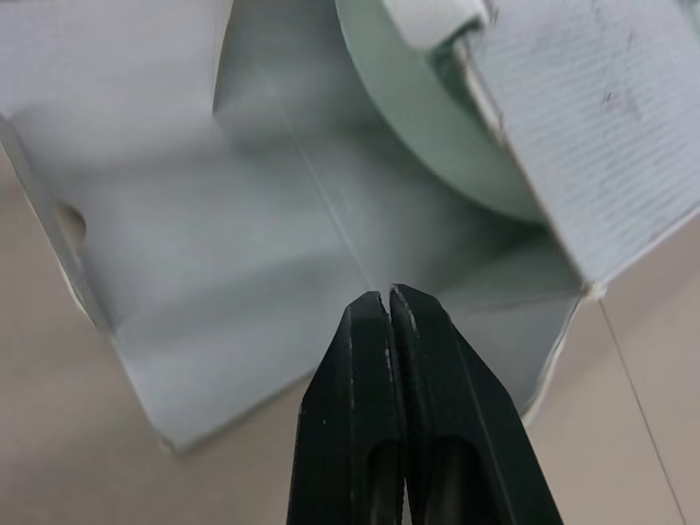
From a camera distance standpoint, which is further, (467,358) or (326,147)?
(326,147)

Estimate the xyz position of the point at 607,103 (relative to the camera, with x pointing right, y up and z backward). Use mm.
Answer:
(64, 40, -107)

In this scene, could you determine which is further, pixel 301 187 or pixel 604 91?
pixel 301 187

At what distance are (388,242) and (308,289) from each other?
35 millimetres

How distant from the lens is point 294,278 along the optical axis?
0.484 ft

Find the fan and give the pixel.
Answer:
[439, 132]

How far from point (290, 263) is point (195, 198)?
0.038 meters

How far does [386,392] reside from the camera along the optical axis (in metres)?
0.063

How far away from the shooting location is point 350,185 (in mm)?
161

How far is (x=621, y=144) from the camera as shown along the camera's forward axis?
0.347 feet

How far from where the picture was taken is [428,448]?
5.8cm

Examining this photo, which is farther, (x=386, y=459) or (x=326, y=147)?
(x=326, y=147)

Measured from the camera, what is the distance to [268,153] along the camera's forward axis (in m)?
0.154

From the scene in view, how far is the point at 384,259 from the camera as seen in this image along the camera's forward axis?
159mm

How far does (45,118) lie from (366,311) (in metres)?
0.131

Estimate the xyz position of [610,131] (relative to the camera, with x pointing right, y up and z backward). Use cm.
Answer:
(6.3, 3.3, -10.5)

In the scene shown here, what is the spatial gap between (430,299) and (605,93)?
0.242 feet

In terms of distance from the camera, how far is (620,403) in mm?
226
